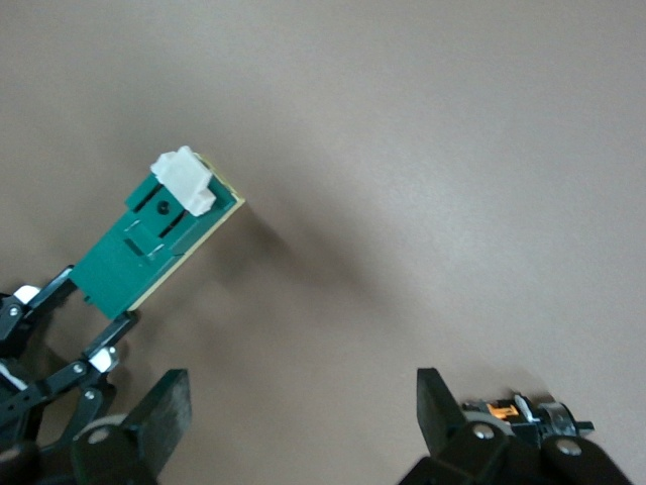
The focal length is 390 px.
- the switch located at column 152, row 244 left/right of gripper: Left.
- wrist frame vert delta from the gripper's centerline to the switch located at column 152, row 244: Up by 0.049 m.
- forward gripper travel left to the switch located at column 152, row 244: 0.094 m.
